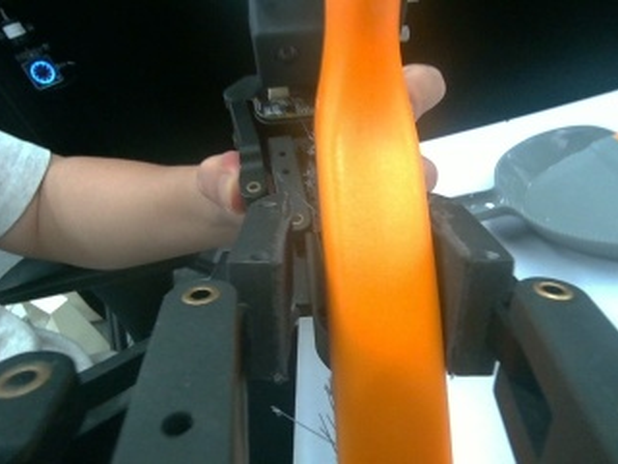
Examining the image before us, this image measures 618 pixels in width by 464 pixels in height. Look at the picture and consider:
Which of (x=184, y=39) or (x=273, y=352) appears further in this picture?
(x=184, y=39)

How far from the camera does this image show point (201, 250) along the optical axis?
38.0cm

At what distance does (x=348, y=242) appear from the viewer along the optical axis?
0.083 m

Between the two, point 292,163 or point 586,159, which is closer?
point 292,163

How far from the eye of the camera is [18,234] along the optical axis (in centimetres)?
38.7

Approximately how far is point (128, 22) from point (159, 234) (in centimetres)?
101.9

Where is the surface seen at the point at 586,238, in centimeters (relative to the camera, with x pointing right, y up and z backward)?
(18.1, -0.4, -26.7)

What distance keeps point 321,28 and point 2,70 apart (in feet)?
4.722

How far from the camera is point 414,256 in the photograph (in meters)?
0.083

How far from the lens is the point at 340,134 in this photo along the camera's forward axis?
0.084 metres

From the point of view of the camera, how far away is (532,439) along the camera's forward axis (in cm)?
6.3

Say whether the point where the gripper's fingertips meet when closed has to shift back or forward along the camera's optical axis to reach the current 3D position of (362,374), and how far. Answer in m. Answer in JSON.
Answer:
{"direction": "back", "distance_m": 0.030}

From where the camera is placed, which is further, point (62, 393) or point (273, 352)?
point (273, 352)

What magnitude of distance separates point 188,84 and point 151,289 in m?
0.917

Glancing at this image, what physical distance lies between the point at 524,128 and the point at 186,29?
0.985 metres

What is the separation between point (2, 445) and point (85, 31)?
1.382m

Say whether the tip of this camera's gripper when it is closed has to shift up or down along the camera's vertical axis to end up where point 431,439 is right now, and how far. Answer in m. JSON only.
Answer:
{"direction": "down", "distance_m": 0.034}

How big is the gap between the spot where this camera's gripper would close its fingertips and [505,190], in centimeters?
26.3

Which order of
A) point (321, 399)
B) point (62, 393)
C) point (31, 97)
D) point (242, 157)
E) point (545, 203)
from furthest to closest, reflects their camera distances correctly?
point (31, 97), point (545, 203), point (321, 399), point (242, 157), point (62, 393)

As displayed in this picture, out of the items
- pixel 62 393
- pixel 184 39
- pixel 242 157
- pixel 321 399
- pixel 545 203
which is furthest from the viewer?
pixel 184 39

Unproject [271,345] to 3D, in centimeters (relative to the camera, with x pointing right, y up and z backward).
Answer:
(-0.7, -2.1, -8.0)

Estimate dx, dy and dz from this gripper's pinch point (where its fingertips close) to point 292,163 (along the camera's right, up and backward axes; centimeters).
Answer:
(-1.9, 3.4, -5.9)

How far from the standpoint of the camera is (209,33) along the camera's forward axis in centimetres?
113.1

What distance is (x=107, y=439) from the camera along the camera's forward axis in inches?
2.46

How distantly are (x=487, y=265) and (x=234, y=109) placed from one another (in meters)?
0.138

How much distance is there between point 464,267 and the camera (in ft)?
0.239

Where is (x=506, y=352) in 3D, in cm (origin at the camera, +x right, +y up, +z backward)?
(3.3, -2.0, -6.9)
